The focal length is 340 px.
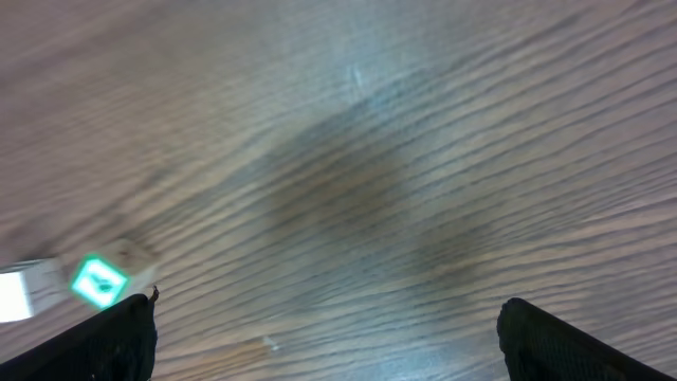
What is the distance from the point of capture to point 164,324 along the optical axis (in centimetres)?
23.7

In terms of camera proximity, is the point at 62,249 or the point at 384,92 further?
the point at 62,249

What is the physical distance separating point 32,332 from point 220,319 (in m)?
0.140

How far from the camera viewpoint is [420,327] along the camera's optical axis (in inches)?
8.91

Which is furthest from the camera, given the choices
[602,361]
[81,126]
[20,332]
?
[20,332]

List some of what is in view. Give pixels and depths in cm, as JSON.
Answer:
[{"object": "teal cube", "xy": [101, 282], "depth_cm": 20.1}]

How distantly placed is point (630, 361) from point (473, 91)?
0.170 metres

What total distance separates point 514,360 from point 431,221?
131 mm

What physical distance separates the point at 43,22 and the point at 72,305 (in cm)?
18.8

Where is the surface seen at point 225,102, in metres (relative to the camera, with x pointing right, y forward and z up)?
(-0.068, 0.213, 0.054)

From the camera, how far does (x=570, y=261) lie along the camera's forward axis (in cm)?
21.4

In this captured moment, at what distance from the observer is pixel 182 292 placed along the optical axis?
0.763 feet

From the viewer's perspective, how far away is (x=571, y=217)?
8.29 inches

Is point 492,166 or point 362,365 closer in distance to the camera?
point 492,166

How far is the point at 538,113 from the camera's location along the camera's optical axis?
20.4 cm

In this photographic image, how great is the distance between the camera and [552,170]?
0.681 feet

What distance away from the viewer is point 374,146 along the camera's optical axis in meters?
0.212

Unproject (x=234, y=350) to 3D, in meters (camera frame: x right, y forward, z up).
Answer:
(-0.070, 0.236, -0.112)
